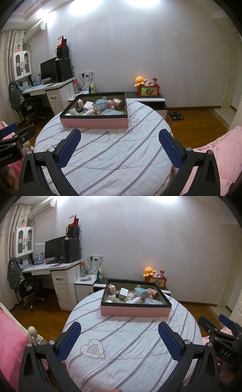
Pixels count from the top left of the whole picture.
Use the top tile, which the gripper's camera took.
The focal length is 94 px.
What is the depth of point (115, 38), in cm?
122.3
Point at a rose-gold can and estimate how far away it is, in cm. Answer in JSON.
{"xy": [119, 103], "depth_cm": 43.3}
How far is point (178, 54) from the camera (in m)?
1.225
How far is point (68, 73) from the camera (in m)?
1.369
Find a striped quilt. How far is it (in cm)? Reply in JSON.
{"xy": [115, 151], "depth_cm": 25.0}
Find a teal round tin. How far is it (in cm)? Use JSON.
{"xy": [101, 104], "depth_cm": 40.1}
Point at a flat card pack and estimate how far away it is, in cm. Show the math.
Position in the image: (113, 112)
Edges: (101, 111), (122, 111)
Apparent span = 122 - 101 = 21 px
Actual span ~ 8.6 cm
Distance = focal length * actual span / apparent span = 94 * 8.6 / 21 = 38.5 cm
